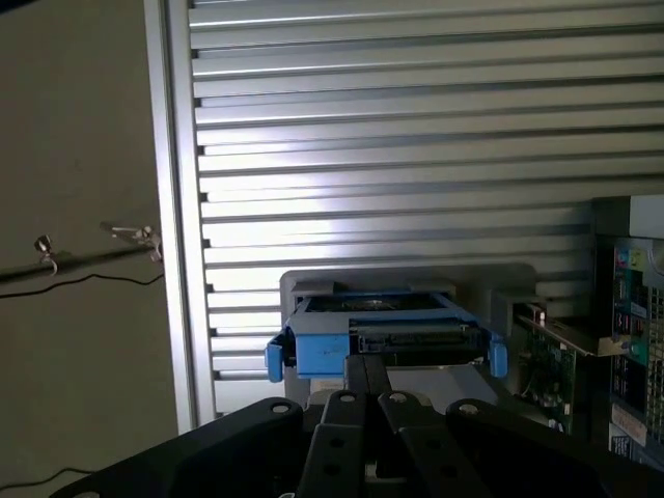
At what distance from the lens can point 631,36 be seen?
0.33 m

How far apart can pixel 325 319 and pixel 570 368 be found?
0.18m

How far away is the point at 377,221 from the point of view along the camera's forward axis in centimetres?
35.0

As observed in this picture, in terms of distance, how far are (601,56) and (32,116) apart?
4.799 ft

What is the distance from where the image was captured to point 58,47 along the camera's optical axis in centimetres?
120.0

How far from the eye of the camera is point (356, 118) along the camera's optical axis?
34.2cm

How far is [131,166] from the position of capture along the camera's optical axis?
3.971 ft

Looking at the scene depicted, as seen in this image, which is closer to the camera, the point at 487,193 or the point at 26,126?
the point at 487,193

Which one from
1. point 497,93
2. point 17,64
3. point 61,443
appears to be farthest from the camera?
point 61,443

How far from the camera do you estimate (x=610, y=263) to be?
0.33m

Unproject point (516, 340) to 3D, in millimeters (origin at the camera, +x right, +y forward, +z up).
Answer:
(151, 332, -71)

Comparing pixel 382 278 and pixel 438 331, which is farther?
pixel 382 278

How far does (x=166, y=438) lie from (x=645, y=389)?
132.2cm

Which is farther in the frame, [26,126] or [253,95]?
[26,126]

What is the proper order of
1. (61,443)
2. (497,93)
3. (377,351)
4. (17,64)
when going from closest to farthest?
(377,351), (497,93), (17,64), (61,443)

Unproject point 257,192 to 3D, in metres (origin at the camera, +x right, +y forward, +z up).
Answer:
(-0.064, 0.352, 0.053)

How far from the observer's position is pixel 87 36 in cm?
119.0

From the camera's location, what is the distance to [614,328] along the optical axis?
1.080 feet

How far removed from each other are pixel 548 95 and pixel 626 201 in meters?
0.11

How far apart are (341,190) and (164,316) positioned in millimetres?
1059

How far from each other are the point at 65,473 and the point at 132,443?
0.27 m

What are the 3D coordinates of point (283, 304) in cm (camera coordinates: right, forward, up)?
(-4.2, 35.4, -4.4)

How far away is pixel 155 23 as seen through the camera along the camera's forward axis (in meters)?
0.34
